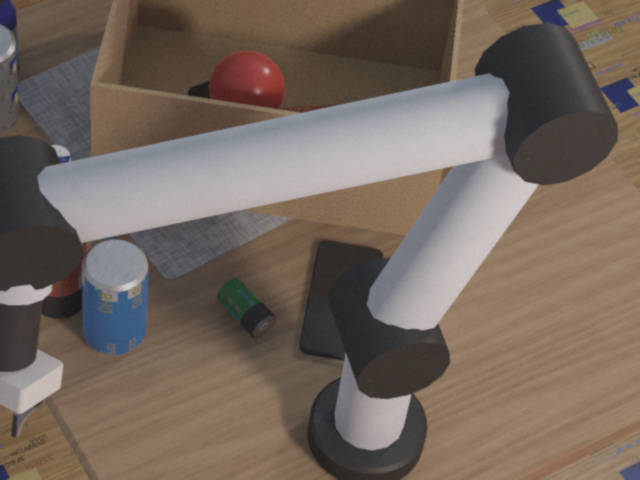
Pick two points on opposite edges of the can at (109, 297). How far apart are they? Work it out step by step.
Physical size ≈ 6.5 cm
Edges: (82, 297), (146, 297)
Size in pixels = 146 − 82 = 64 px
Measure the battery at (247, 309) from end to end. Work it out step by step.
Physical size ≈ 6.7 cm
Edges: (224, 284), (267, 330)
Size in pixels = √((267 − 224)² + (330 − 284)²) = 63 px
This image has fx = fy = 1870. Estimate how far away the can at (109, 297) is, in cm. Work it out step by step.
Distance from the camera = focal length × physical size ÷ size in pixels = 1870 × 6.5 ÷ 64 = 189.9 cm
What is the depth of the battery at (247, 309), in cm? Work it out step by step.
Distance from the camera = focal length × physical size ÷ size in pixels = 1870 × 6.7 ÷ 63 = 198.9 cm
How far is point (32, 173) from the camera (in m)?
1.571
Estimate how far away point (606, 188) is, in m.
2.158
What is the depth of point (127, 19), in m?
2.135
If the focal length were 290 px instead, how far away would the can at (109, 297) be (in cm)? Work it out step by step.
Distance from the camera = focal length × physical size ÷ size in pixels = 290 × 6.5 ÷ 64 = 29.5 cm
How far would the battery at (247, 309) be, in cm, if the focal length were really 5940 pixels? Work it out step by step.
Distance from the camera = focal length × physical size ÷ size in pixels = 5940 × 6.7 ÷ 63 = 631.7 cm
